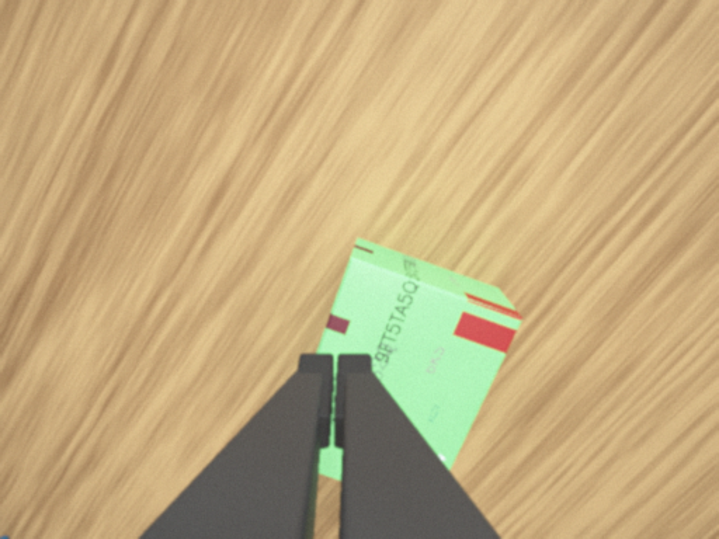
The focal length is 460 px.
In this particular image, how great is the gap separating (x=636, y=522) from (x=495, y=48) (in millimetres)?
206

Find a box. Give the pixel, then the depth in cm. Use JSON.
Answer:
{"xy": [420, 341], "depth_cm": 14.8}

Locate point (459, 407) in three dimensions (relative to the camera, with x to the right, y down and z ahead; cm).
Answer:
(3.4, 4.6, 15.3)

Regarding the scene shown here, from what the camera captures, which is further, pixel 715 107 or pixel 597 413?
pixel 597 413

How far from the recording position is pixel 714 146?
161mm

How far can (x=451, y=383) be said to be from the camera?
5.95 inches

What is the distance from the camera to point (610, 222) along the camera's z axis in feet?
0.556

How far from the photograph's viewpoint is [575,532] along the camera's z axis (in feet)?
0.668

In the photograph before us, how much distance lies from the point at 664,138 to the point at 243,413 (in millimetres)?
196

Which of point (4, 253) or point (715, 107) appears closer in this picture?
point (715, 107)

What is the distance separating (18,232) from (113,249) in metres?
0.039

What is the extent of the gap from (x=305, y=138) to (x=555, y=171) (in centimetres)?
9.2

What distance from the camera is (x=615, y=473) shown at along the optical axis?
0.640 feet

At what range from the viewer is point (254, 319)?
0.188 m

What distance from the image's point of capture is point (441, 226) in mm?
174

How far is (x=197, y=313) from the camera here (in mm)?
189

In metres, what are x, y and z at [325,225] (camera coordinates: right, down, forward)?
(-0.013, -0.017, 0.176)

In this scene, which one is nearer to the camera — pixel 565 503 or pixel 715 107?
pixel 715 107
